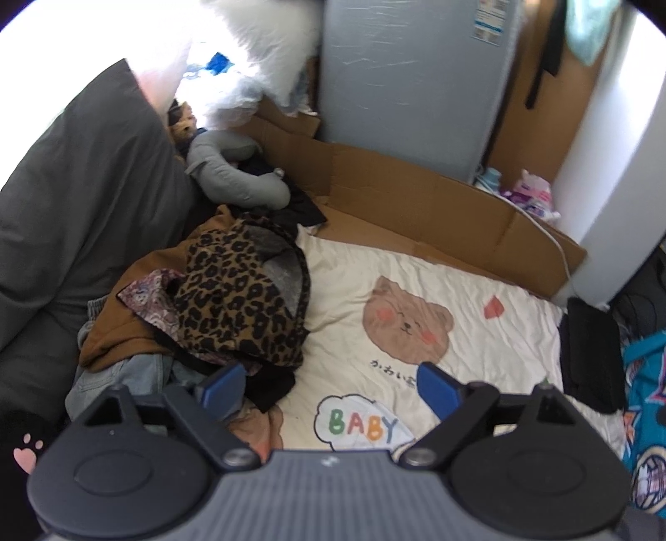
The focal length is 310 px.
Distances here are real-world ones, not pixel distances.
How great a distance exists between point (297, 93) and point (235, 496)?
2.662 ft

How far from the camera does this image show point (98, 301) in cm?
47.2

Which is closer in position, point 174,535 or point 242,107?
point 174,535

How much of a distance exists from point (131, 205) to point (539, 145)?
3.656 feet

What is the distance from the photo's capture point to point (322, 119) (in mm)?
731

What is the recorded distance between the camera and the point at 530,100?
0.61 meters

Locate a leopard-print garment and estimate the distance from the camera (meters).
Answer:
[242, 300], 0.410 meters

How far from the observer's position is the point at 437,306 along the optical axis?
69.4cm

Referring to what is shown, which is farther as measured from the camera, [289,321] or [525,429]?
[289,321]

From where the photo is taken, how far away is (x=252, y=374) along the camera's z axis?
48.8cm

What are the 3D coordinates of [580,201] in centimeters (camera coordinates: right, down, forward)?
(67.7, -25.0, 60.0)

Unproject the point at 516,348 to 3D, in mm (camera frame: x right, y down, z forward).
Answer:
(449, 130, 637)

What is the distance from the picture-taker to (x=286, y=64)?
1.873 ft

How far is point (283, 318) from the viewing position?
420 millimetres

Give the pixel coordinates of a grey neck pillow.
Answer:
(237, 175)

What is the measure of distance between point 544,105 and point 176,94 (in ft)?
3.40

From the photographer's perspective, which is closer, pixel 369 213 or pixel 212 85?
pixel 212 85

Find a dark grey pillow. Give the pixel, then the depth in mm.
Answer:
[83,200], 419 mm

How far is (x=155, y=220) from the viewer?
1.909ft

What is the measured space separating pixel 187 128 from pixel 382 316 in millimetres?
657
